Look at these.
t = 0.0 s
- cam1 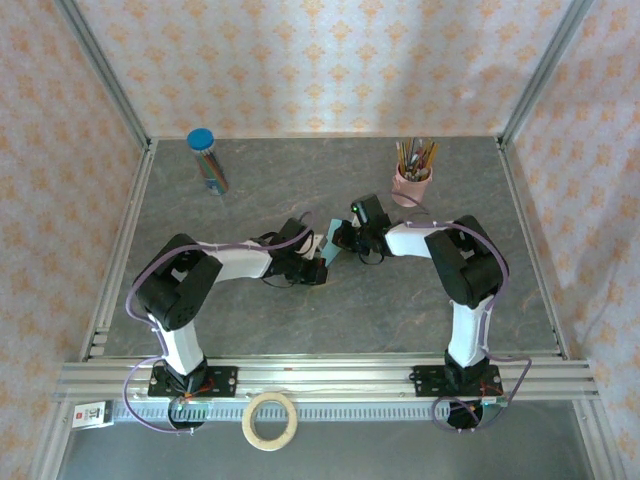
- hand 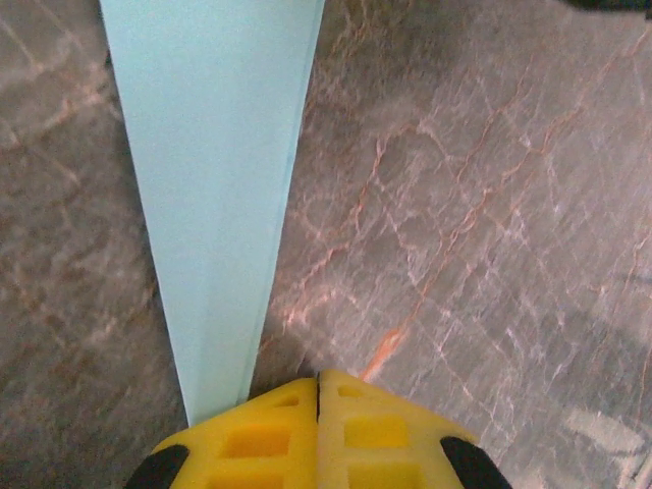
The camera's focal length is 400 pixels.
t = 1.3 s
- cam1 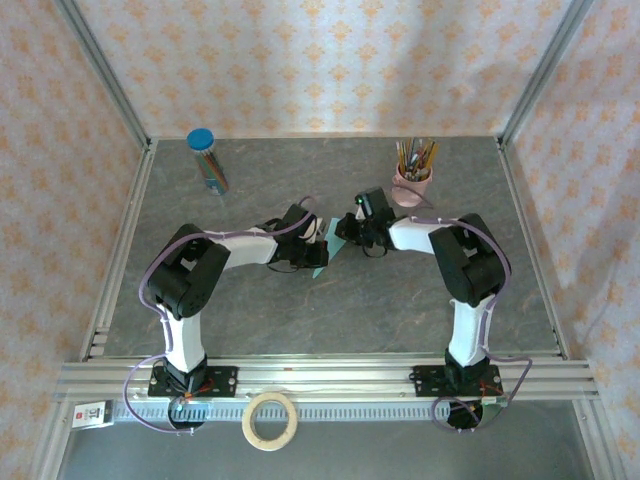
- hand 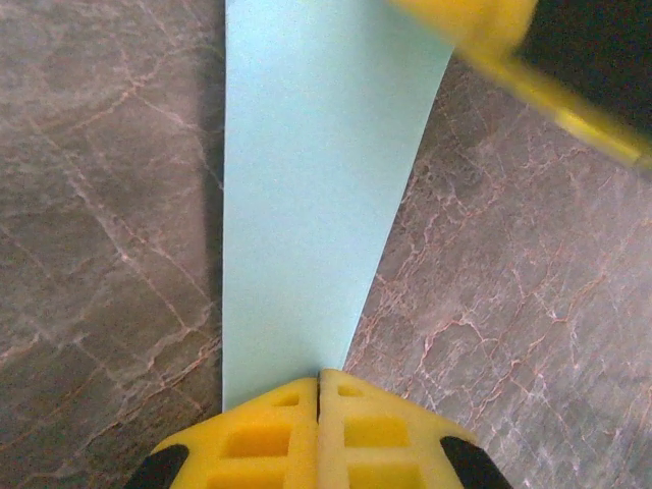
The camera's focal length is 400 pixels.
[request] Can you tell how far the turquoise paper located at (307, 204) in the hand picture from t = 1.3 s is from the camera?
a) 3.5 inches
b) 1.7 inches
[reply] a
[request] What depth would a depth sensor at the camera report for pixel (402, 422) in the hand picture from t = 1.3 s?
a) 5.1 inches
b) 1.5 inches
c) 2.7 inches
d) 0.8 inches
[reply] c
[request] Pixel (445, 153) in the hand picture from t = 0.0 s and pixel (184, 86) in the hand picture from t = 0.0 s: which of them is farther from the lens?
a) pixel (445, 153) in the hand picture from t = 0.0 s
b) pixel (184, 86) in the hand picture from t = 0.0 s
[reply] a
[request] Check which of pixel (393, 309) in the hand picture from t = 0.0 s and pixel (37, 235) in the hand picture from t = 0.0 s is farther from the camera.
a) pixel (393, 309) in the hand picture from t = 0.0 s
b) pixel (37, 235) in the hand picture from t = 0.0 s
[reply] a
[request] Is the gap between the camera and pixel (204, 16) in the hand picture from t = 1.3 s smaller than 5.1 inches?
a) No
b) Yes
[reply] b
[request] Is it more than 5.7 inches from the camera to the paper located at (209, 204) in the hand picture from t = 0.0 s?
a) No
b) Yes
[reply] a
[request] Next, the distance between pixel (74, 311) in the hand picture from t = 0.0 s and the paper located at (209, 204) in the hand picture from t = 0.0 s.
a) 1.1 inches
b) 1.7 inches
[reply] a
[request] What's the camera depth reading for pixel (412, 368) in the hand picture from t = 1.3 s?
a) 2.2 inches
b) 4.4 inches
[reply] b
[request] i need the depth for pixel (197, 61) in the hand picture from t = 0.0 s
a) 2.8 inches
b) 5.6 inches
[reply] a
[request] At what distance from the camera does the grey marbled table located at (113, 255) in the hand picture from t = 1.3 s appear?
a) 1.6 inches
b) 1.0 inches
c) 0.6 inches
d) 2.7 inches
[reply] d
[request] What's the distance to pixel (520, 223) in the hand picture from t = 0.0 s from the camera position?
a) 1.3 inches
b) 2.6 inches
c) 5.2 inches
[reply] c
